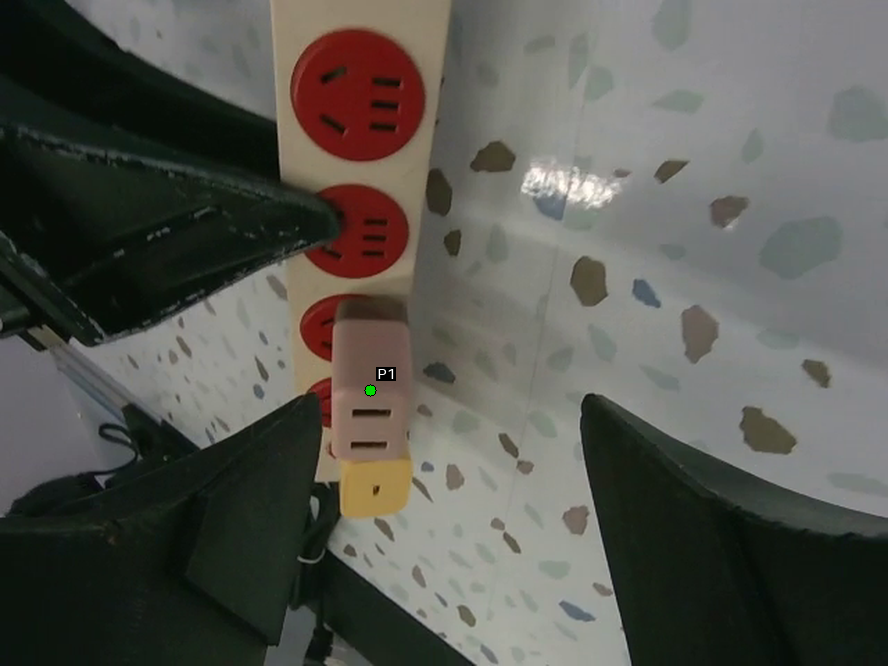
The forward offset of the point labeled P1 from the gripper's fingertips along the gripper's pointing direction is 0.6 inches.
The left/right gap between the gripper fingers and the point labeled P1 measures 1.0 inches to the left.
